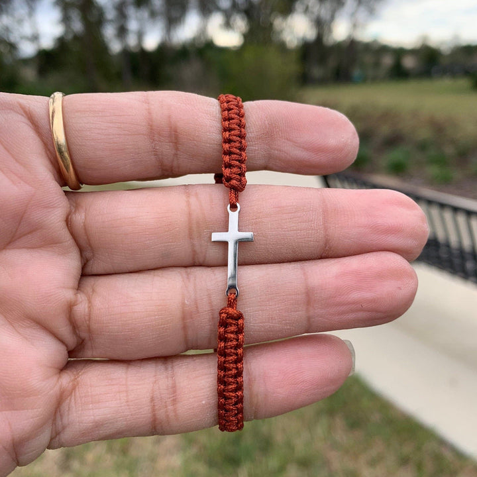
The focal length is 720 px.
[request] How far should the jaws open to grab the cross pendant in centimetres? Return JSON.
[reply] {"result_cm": 0.9}
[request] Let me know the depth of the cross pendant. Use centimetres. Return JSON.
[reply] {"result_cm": 15.3}
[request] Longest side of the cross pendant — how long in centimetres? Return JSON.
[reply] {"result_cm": 2.0}
